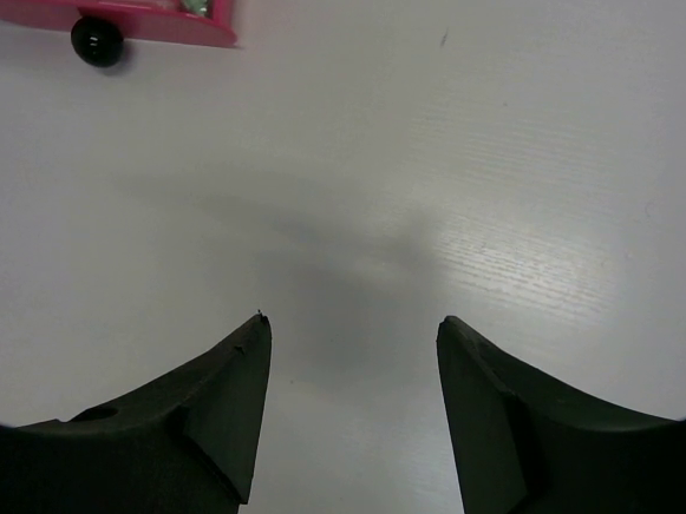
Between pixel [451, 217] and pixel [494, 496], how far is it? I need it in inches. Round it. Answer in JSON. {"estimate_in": 9}
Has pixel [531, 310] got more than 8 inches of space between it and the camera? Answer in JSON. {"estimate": true}
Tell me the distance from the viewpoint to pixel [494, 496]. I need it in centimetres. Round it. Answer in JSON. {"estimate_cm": 9}
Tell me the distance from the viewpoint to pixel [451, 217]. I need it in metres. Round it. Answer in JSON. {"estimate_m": 0.29}
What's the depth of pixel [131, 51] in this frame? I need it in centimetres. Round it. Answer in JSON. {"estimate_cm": 32}
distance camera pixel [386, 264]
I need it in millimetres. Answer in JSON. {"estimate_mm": 302}
